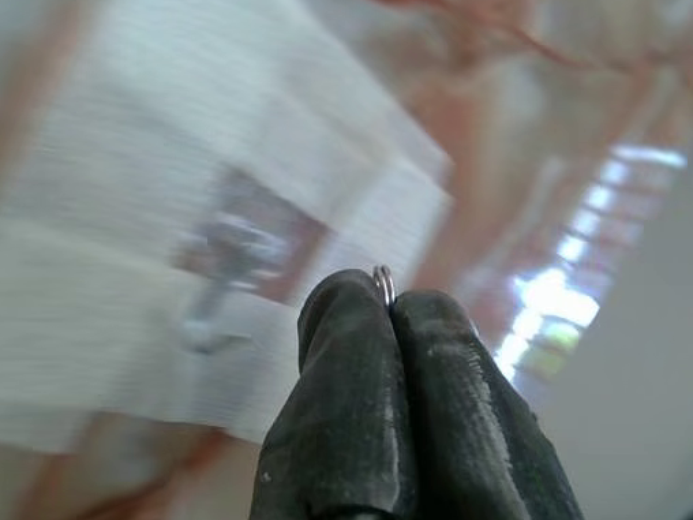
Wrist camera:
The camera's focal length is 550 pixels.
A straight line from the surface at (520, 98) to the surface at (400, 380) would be five inches long.
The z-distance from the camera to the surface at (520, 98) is seven inches.
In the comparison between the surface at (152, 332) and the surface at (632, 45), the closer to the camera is the surface at (152, 332).
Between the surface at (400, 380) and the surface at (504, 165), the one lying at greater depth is the surface at (504, 165).
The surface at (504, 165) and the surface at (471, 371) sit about five inches from each other.
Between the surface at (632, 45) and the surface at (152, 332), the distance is seven inches.
